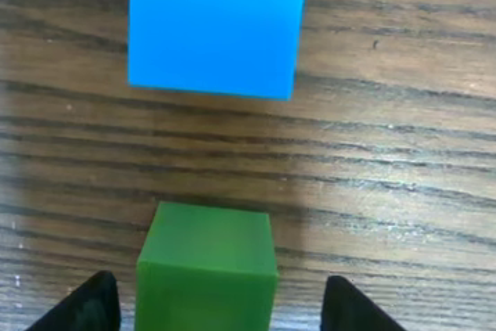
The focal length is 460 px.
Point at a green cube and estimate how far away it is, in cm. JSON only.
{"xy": [208, 265], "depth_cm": 8.5}
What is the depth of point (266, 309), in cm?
8.6
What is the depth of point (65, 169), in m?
0.105
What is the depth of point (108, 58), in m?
0.099
